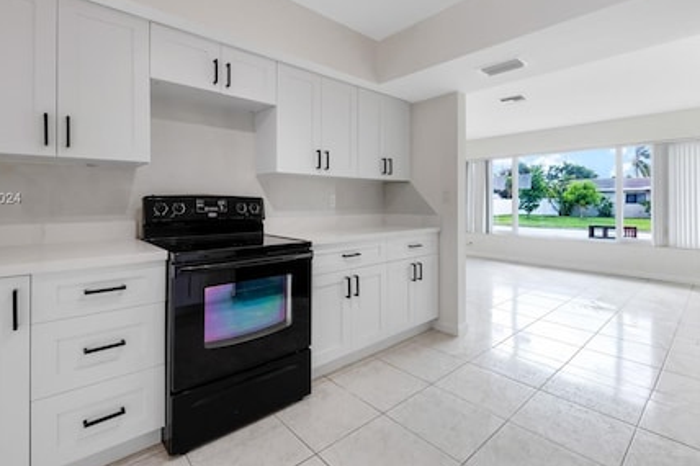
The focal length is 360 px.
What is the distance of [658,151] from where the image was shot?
18.5 ft

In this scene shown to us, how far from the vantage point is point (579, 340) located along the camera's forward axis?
3334mm

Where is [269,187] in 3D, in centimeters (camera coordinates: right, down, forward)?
(-67, -39, 287)

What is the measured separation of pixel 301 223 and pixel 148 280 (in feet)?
5.00

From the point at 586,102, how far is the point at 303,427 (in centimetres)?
506

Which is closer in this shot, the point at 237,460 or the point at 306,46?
the point at 237,460

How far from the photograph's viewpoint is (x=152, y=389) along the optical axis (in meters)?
1.80

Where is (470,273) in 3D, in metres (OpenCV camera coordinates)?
(1.94, 0.62, 6.16)

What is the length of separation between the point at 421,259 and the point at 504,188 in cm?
495

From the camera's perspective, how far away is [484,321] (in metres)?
3.84

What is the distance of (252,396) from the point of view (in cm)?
206

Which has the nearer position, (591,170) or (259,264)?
(259,264)

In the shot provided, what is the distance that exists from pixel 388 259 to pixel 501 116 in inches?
146

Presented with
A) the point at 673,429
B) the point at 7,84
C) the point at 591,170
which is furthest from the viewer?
the point at 591,170

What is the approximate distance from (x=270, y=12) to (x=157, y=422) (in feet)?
8.01

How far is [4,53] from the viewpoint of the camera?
4.90 feet

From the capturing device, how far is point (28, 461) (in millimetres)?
1500

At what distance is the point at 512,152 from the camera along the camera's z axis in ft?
22.8

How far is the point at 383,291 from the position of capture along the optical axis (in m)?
2.94

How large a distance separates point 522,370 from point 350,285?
137 centimetres

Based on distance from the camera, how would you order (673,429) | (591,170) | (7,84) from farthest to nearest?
(591,170), (673,429), (7,84)

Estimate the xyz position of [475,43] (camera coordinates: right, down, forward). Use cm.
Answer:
(81, -126, 231)

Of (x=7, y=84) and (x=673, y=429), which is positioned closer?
(x=7, y=84)
